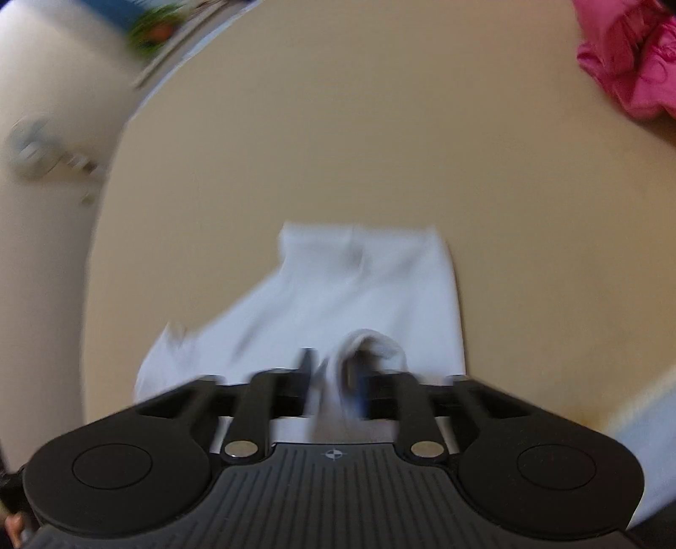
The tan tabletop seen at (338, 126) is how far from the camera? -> around 13.8 inches
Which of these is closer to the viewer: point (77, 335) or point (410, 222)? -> point (410, 222)
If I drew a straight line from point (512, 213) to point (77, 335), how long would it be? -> around 75.8 inches
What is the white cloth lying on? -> The white cloth is lying on a tan tabletop.
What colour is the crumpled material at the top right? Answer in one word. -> Pink
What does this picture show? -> A black gripper is over a white cloth lying on a tan surface, with some bright pink fabric near the top right corner.
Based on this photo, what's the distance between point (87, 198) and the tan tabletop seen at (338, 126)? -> around 82.9 inches
